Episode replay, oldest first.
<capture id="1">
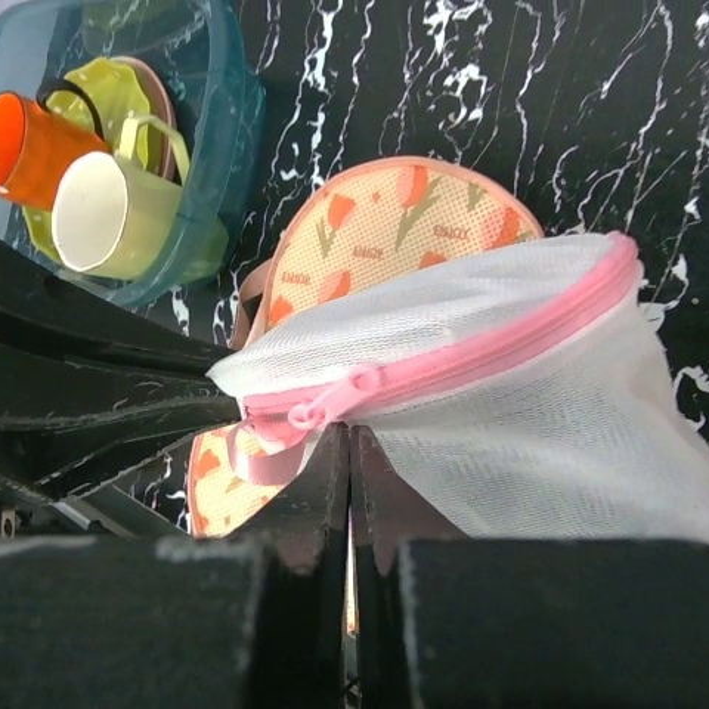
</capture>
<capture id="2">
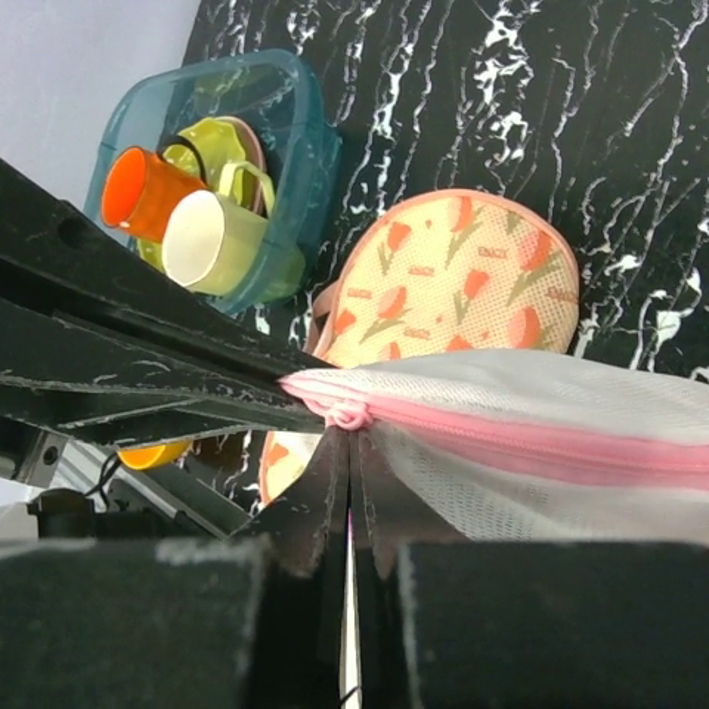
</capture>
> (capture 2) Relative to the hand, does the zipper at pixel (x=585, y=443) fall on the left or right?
Right
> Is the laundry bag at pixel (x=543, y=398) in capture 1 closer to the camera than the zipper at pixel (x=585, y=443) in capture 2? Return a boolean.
False
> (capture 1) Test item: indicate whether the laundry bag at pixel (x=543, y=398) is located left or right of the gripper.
Right
